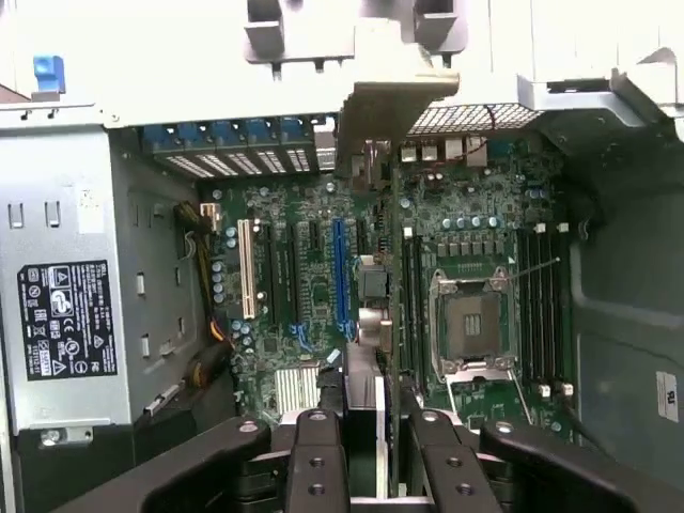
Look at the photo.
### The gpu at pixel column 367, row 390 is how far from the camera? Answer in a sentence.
I'd estimate 0.126 metres.

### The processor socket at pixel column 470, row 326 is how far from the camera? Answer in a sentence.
I'd estimate 0.374 metres.

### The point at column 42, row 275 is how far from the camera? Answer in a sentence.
I'd estimate 0.228 metres.

